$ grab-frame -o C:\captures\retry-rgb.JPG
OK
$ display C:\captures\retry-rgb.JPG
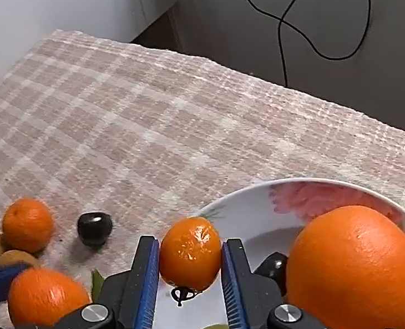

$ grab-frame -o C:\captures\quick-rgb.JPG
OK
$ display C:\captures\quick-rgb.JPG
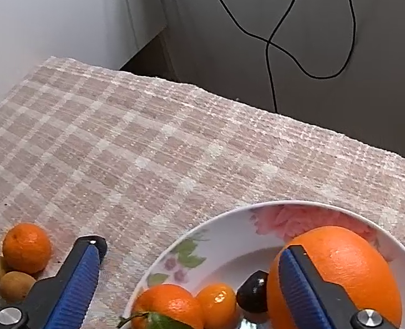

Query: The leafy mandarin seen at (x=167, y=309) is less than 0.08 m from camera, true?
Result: no
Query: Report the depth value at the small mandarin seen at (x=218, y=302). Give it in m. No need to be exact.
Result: about 0.18 m
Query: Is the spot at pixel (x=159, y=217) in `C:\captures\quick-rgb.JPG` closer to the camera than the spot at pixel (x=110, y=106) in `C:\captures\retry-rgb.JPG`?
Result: yes
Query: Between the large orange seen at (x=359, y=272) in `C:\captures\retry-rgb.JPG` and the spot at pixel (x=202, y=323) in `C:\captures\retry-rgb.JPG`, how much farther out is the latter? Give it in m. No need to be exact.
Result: about 0.05 m
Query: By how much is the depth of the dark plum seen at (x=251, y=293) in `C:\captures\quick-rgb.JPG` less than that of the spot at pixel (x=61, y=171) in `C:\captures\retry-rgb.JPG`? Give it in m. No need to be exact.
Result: 0.09 m
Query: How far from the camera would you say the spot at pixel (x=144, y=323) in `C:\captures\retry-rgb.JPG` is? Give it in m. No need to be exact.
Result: about 0.08 m
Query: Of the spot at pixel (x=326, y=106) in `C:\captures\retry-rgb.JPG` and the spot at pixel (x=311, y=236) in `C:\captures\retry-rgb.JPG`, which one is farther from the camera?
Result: the spot at pixel (x=326, y=106) in `C:\captures\retry-rgb.JPG`
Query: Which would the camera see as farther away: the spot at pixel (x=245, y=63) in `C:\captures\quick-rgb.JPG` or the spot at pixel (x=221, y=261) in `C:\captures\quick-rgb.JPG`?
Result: the spot at pixel (x=245, y=63) in `C:\captures\quick-rgb.JPG`
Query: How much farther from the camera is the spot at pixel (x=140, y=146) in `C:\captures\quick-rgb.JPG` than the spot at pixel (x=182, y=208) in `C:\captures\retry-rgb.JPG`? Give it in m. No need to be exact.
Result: 0.07 m
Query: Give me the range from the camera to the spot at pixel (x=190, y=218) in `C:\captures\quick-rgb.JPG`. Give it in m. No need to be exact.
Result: about 0.25 m
